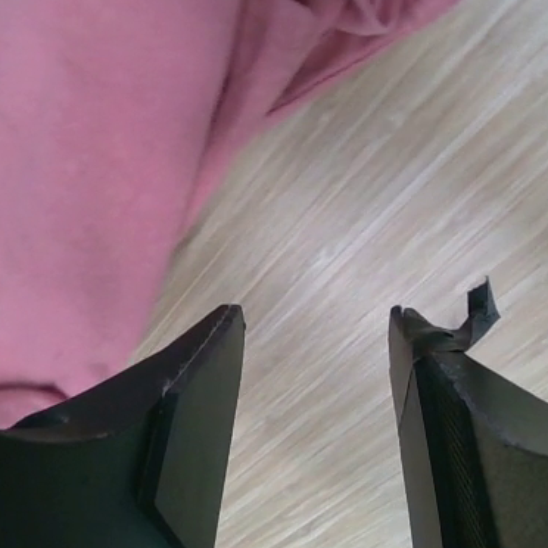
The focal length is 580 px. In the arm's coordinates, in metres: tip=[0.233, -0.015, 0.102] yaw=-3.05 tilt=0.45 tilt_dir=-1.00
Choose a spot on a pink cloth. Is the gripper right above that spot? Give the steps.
Pink cloth: at (148, 34)
Where the gripper would land: (369, 191)
Gap right in the image ≈ -0.063 m
Gap up in the image ≈ 0.063 m
Image right, in the arm's axes = (cos(yaw), sin(yaw)) = (cos(-3.05), sin(-3.05)) = (-0.996, -0.091)
Image up, in the arm's axes = (-sin(yaw), cos(yaw)) = (0.091, -0.996)
Move = gap right * image right + gap up * image up = -0.063 * (-0.996, -0.091) + 0.063 * (0.091, -0.996) = (0.068, -0.057) m
Goal = tip + move = (0.233, -0.015) + (0.068, -0.057) = (0.301, -0.072) m
Distance to move = sqrt(0.068^2 + (-0.057)^2) = 0.089 m
Lined up (within 0.02 m)? 0.089 >= 0.02, so no
